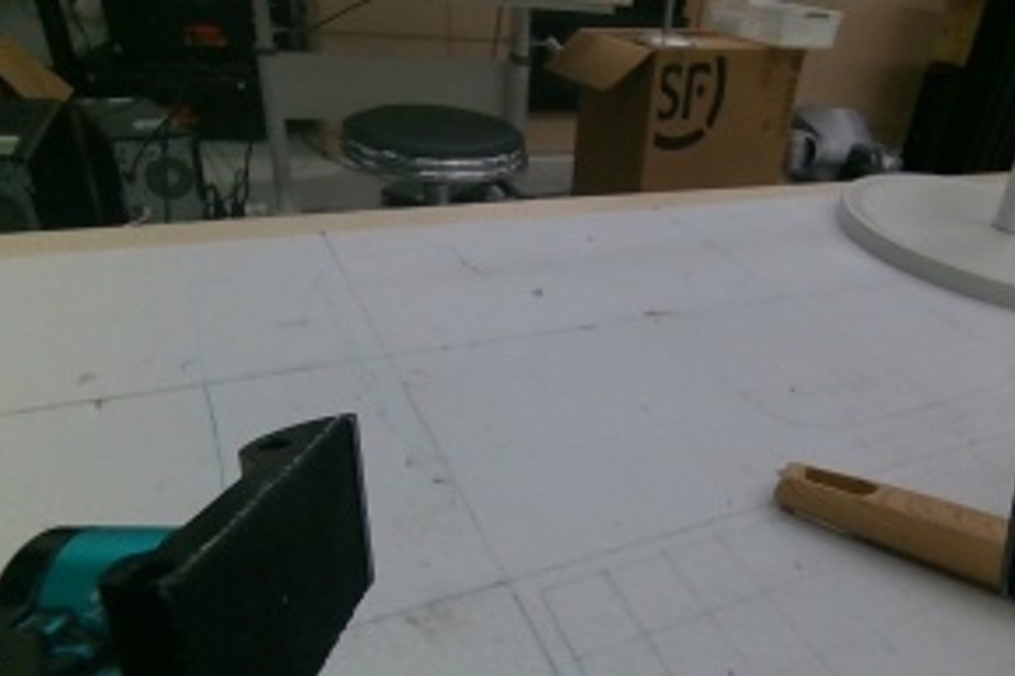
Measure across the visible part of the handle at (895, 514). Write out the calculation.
True span ~ 1.7 cm
Edges: (886, 543), (904, 490)
Span in pixels = sqrt((904 - 886)**2 + (543 - 490)**2) = 56 px
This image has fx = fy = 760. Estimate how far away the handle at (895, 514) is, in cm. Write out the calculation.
Distance from the camera = focal length * true span / span in pixels = 760 * 1.7 / 56 = 23.1 cm
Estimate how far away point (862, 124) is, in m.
2.41
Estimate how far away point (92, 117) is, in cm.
143.4
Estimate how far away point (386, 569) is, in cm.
20.2
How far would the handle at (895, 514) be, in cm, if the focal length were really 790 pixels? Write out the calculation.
Distance from the camera = focal length * true span / span in pixels = 790 * 1.7 / 56 = 24.0 cm
